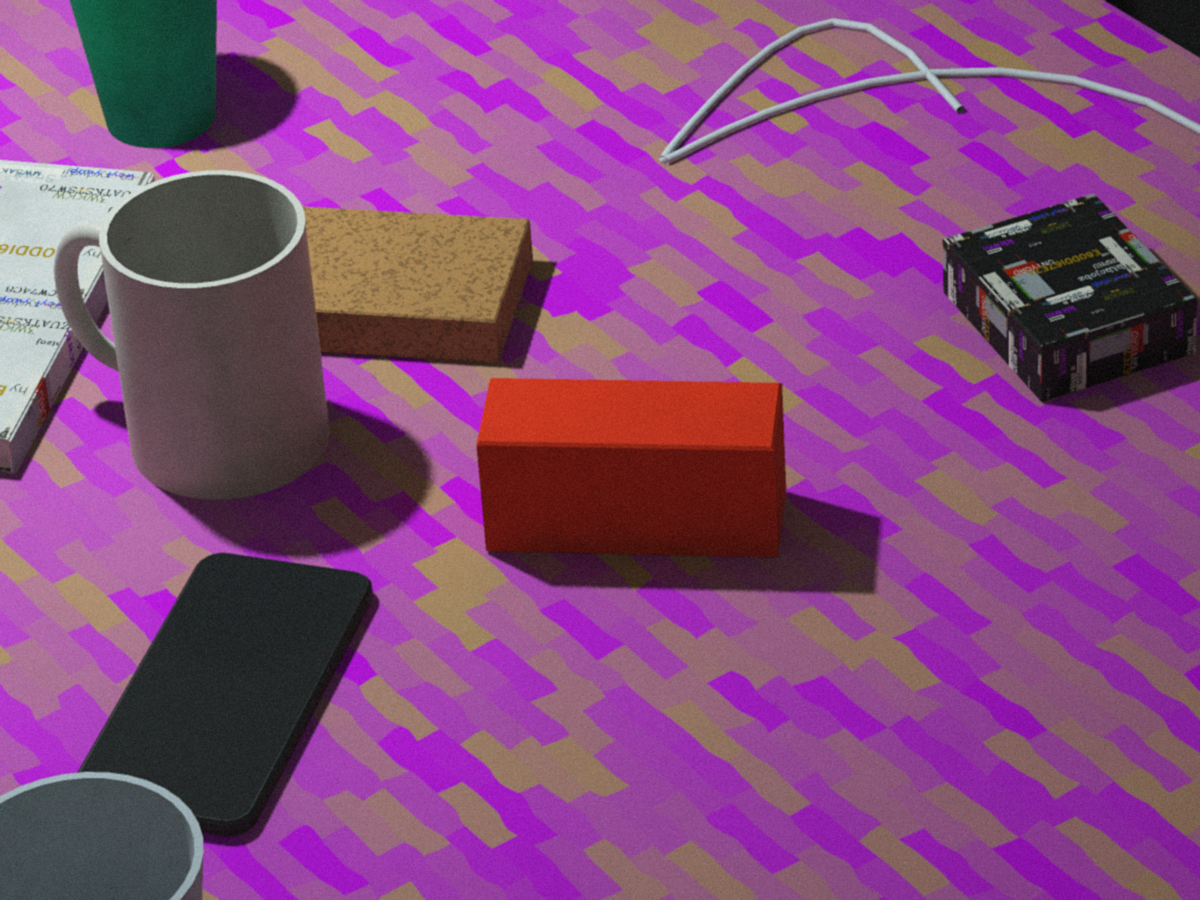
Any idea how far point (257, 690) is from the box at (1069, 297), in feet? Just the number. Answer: 1.3
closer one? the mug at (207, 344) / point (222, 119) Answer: mug at (207, 344)
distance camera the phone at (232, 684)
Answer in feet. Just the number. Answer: 5.6
